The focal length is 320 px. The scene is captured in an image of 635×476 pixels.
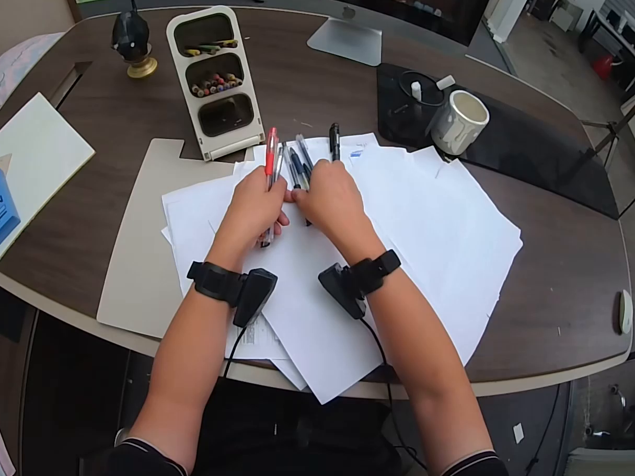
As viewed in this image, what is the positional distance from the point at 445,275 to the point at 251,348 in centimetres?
29.5

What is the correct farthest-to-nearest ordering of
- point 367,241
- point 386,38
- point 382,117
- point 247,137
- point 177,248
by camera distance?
point 386,38 > point 382,117 > point 247,137 > point 177,248 > point 367,241

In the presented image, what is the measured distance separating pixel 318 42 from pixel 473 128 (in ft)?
1.327

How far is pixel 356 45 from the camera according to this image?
658 millimetres

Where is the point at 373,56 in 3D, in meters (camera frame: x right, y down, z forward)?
(0.138, -0.412, 0.647)

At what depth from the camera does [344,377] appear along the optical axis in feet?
1.248

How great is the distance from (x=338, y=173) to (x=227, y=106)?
26.7 centimetres

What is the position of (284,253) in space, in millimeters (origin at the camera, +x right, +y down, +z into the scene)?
(-44, 21, 433)

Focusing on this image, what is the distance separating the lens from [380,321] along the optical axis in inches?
13.50

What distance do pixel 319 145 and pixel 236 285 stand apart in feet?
0.901

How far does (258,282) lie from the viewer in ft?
1.152

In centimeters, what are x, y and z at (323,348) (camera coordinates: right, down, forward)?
(1.0, 14.1, 39.4)

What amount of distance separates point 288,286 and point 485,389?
42.0 cm

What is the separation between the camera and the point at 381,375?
40.2 centimetres

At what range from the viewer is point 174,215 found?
43.0 cm

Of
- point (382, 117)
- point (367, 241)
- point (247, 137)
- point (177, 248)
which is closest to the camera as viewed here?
point (367, 241)

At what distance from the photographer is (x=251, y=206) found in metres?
0.358

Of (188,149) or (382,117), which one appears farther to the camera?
(382,117)

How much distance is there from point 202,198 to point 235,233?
134 millimetres

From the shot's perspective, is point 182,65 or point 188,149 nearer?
point 182,65

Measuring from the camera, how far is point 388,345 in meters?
0.338

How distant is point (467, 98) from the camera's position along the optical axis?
1.674 feet
